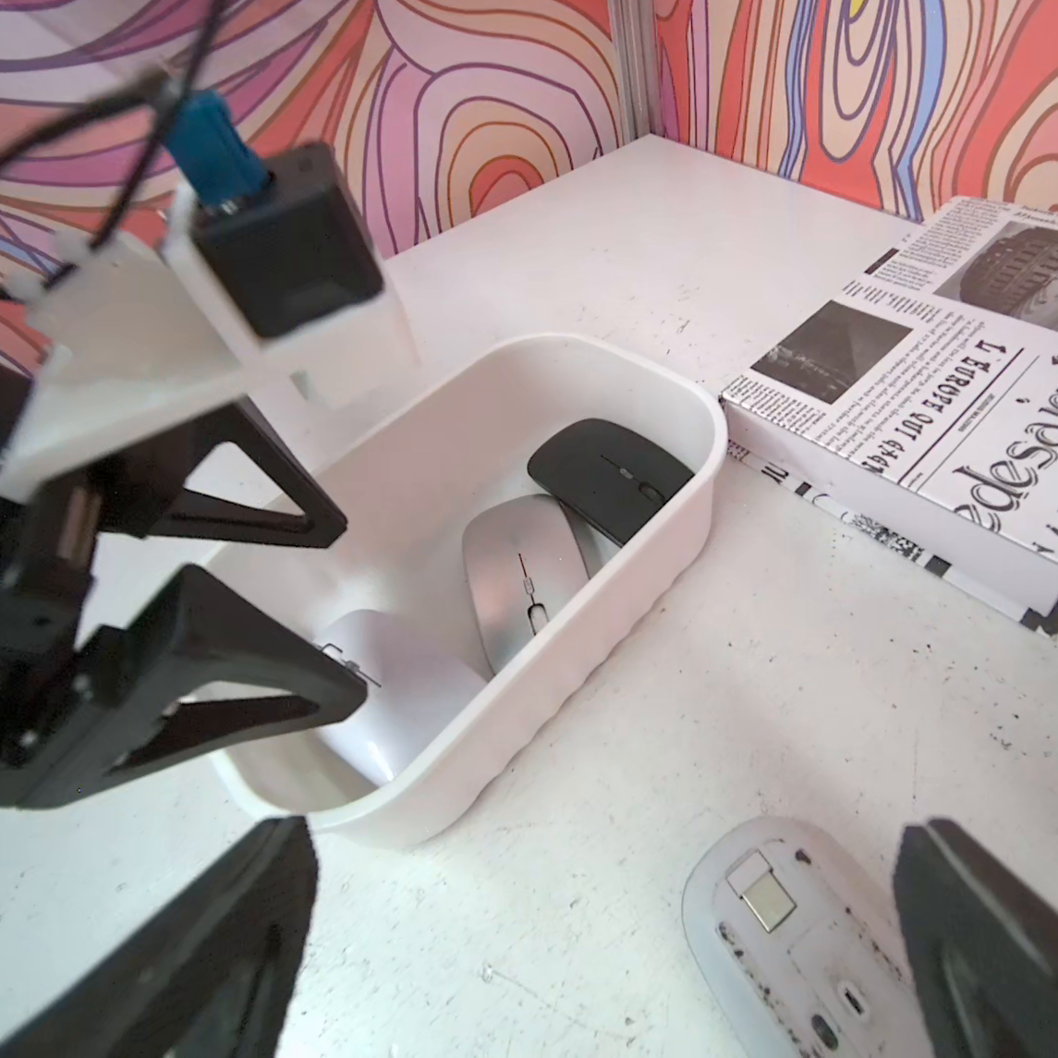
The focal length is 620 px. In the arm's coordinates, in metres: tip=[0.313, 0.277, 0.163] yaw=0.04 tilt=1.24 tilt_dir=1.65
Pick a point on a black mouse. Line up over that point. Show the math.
Black mouse: at (601, 467)
Spot straight below the gripper: (674, 1017)
Gap right in the image: about -0.028 m
Gap up in the image: about 0.223 m
Image right, in the arm's axes = (cos(yaw), sin(yaw)) = (cos(0.04), sin(0.04)) = (0.999, 0.040)
Image up, in the arm's axes = (-sin(yaw), cos(yaw)) = (-0.040, 0.999)
Move = gap right * image right + gap up * image up = -0.028 * (0.999, 0.040) + 0.223 * (-0.040, 0.999) = (-0.037, 0.222) m
Target = tip + move = (0.313, 0.277) + (-0.037, 0.222) = (0.276, 0.499) m
Distance to move = sqrt((-0.037)^2 + 0.222^2) = 0.225 m
Lined up to begin with (within 0.02 m)? 0.225 >= 0.02, so no
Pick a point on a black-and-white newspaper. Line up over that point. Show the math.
Black-and-white newspaper: at (1007, 370)
Spot straight below the gripper: (674, 1017)
Gap right in the image: about 0.186 m
Gap up in the image: about 0.239 m
Image right, in the arm's axes = (cos(yaw), sin(yaw)) = (cos(0.04), sin(0.04)) = (0.999, 0.040)
Image up, in the arm's axes = (-sin(yaw), cos(yaw)) = (-0.040, 0.999)
Move = gap right * image right + gap up * image up = 0.186 * (0.999, 0.040) + 0.239 * (-0.040, 0.999) = (0.176, 0.246) m
Target = tip + move = (0.313, 0.277) + (0.176, 0.246) = (0.489, 0.523) m
Distance to move = sqrt(0.176^2 + 0.246^2) = 0.302 m
Lined up to begin with (within 0.02 m)? 0.302 >= 0.02, so no
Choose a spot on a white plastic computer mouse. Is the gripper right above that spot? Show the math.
White plastic computer mouse: at (520, 552)
Spot straight below the gripper: (674, 1017)
Gap right in the image: about -0.066 m
Gap up in the image: about 0.169 m
Image right, in the arm's axes = (cos(yaw), sin(yaw)) = (cos(0.04), sin(0.04)) = (0.999, 0.040)
Image up, in the arm's axes = (-sin(yaw), cos(yaw)) = (-0.040, 0.999)
Move = gap right * image right + gap up * image up = -0.066 * (0.999, 0.040) + 0.169 * (-0.040, 0.999) = (-0.073, 0.166) m
Target = tip + move = (0.313, 0.277) + (-0.073, 0.166) = (0.240, 0.443) m
Distance to move = sqrt((-0.073)^2 + 0.166^2) = 0.181 m
Lined up (within 0.02 m)? 0.181 >= 0.02, so no
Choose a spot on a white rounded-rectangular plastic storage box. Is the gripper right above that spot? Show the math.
White rounded-rectangular plastic storage box: at (434, 467)
Spot straight below the gripper: (674, 1017)
Gap right in the image: about -0.130 m
Gap up in the image: about 0.242 m
Image right, in the arm's axes = (cos(yaw), sin(yaw)) = (cos(0.04), sin(0.04)) = (0.999, 0.040)
Image up, in the arm's axes = (-sin(yaw), cos(yaw)) = (-0.040, 0.999)
Move = gap right * image right + gap up * image up = -0.130 * (0.999, 0.040) + 0.242 * (-0.040, 0.999) = (-0.140, 0.237) m
Target = tip + move = (0.313, 0.277) + (-0.140, 0.237) = (0.173, 0.514) m
Distance to move = sqrt((-0.140)^2 + 0.237^2) = 0.275 m
Lined up (within 0.02 m)? 0.275 >= 0.02, so no
